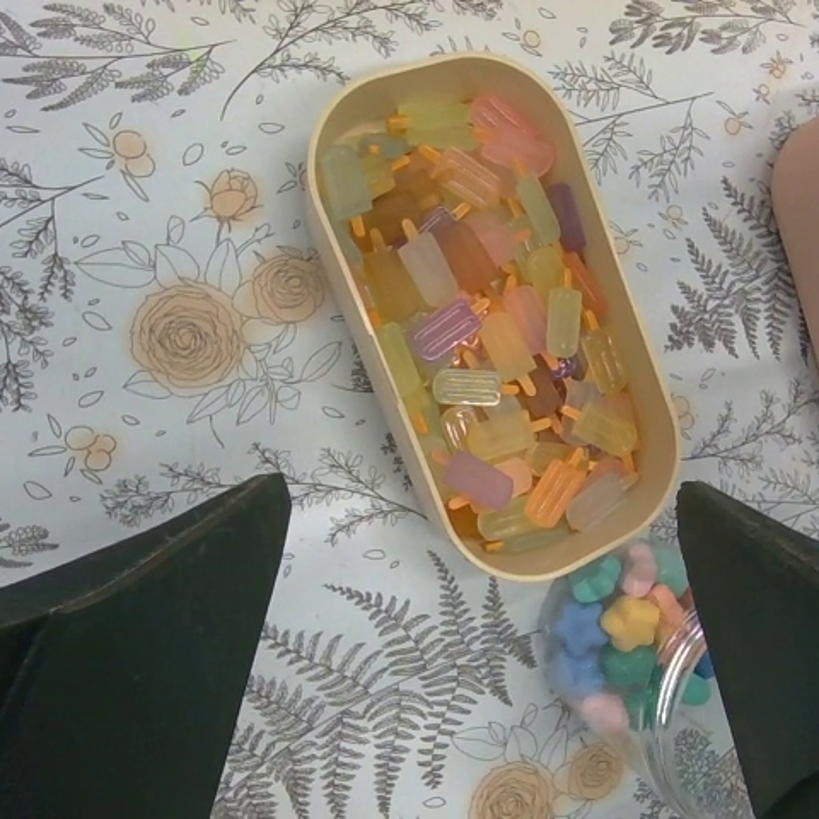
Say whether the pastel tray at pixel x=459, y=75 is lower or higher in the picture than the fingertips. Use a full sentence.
In the picture, the pastel tray at pixel x=459, y=75 appears higher than the fingertips.
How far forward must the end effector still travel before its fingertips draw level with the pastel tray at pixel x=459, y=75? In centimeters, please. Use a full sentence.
The approach-axis offset between the TCP and the pastel tray at pixel x=459, y=75 is 17.1cm.
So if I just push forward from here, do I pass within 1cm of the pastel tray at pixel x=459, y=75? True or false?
false
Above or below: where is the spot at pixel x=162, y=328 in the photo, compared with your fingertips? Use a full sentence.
In the photo, the spot at pixel x=162, y=328 is above the fingertips.
